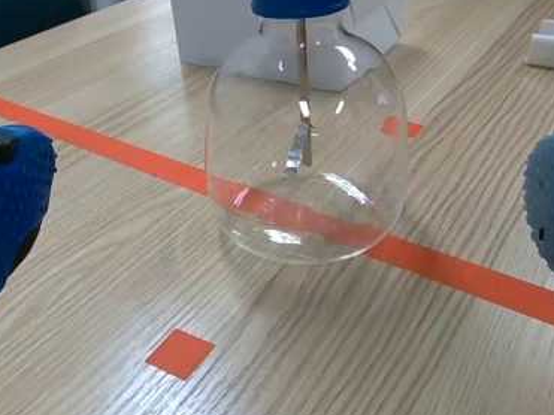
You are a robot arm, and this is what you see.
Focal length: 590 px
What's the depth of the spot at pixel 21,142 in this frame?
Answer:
10 centimeters.
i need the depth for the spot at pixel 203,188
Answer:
34 centimeters.
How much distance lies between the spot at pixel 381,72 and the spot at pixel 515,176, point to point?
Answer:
13 centimeters.
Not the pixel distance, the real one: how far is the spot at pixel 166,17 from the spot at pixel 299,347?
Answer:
45 centimeters.
